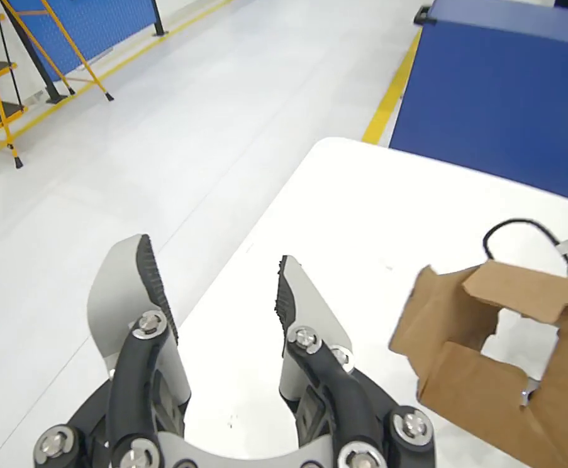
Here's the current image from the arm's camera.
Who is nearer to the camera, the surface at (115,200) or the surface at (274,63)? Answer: Comparing the surface at (115,200) and the surface at (274,63), the smaller distance from the camera belongs to the surface at (115,200).
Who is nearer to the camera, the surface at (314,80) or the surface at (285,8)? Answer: Comparing the surface at (314,80) and the surface at (285,8), the smaller distance from the camera belongs to the surface at (314,80).
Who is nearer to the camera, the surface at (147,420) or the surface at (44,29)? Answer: Comparing the surface at (147,420) and the surface at (44,29), the smaller distance from the camera belongs to the surface at (147,420).
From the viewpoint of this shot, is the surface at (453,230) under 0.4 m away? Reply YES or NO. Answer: NO
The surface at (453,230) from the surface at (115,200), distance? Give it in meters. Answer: A straight line from the surface at (453,230) to the surface at (115,200) would be 1.61 m long.
